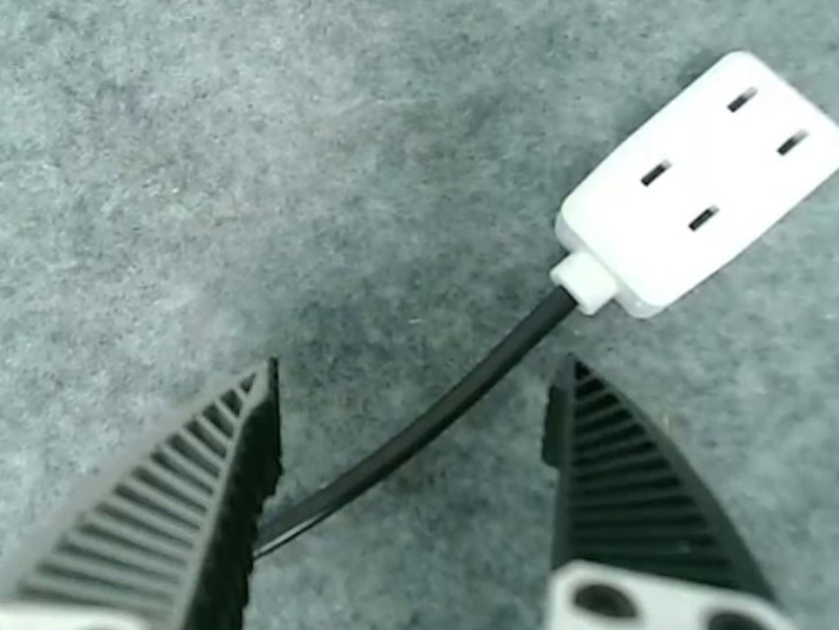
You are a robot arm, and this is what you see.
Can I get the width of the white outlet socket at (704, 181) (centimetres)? I'd say 3.0 centimetres.
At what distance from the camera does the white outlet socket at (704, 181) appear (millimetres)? Estimated at 144 millimetres.
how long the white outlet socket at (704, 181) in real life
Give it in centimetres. About 4.9 centimetres.
